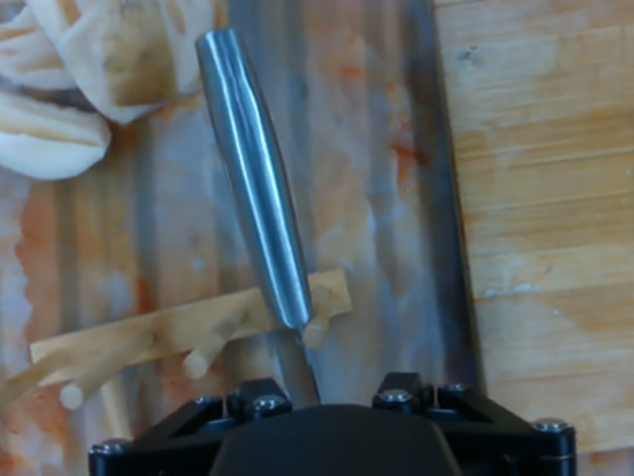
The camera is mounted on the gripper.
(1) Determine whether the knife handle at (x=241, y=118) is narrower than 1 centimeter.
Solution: no
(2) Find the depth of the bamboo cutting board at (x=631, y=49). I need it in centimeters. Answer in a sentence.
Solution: The bamboo cutting board at (x=631, y=49) has a depth from the camera of 34.4 centimeters.
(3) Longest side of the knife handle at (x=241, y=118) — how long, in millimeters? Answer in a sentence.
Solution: From one end to the other, the knife handle at (x=241, y=118) is roughly 119 millimeters.
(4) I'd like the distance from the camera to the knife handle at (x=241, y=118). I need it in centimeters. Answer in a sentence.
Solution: Relative to the camera, the knife handle at (x=241, y=118) sits at a depth of 27.1 centimeters.
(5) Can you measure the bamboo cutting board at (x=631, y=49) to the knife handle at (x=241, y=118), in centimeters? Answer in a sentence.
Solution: Between the bamboo cutting board at (x=631, y=49) and the knife handle at (x=241, y=118), the distance is 19.3 centimeters.
